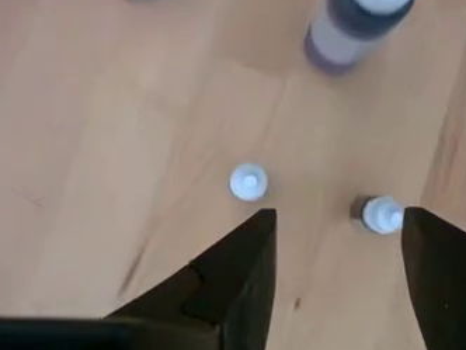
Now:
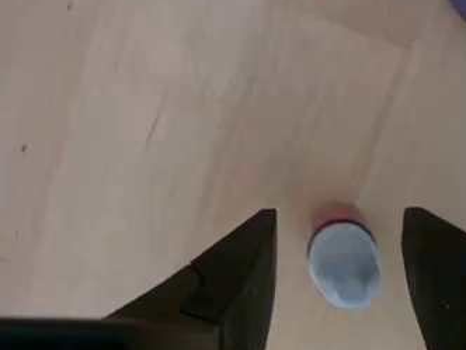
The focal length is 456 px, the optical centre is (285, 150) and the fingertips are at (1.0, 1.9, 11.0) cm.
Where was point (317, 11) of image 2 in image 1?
[237, 60]
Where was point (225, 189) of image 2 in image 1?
[180, 157]
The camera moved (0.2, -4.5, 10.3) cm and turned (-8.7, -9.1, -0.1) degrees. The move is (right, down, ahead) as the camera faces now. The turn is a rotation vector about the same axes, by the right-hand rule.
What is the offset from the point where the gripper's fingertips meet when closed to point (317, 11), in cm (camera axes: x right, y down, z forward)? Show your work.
Same point in image 1: (237, 60)
Lens distortion: small
Without the rotation = (237, 60) rotated by (8.7, 9.1, 0.1) degrees = (309, -14)
Disparity in y = -14 - 11 = -25 px
Pixels from centre = -14 - 150 = -164 px
Depth = (focal length * move down - pixels from centre * move ahead) / disparity = (456 * (-4.5) - (-164) * 10.3) / (-25) = (-2052 - (-1689.2)) / (-25) = -362.8 / (-25) = 14.5 cm
Right of the camera = (x - centre x) * depth / focal length = (317 - 285) * 14.5 / 456 = 1.0 cm
Down from the camera = (y - centre y) * depth / focal length = (11 - 150) * 14.5 / 456 = -4.4 cm
From the fingertips = (right, down, depth) - fingertips = (1.0, -4.4, 14.5) - (1.0, 1.9, 11.0) = (0.0, -6.3, 3.5) cm
Between the fingers? no
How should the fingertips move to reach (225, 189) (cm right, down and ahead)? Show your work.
Same point in image 1: (180, 157)
Lens distortion: small
Without the rotation = (180, 157) rotated by (8.7, 9.1, 0.1) degrees = (254, 88)
Disparity in y = 88 - 189 = -101 px
Pixels from centre = 88 - 150 = -62 px
Depth = (focal length * move down - pixels from centre * move ahead) / disparity = (456 * (-4.5) - (-62) * 10.3) / (-101) = (-2052 - (-638.6)) / (-101) = -1413.4 / (-101) = 14.0 cm
Right of the camera = (x - centre x) * depth / focal length = (225 - 285) * 14.0 / 456 = -1.8 cm
Down from the camera = (y - centre y) * depth / focal length = (189 - 150) * 14.0 / 456 = 1.2 cm
From the fingertips = (right, down, depth) - fingertips = (-1.8, 1.2, 14.0) - (1.0, 1.9, 11.0) = (-2.8, -0.7, 3.0) cm
Between the fingers? no
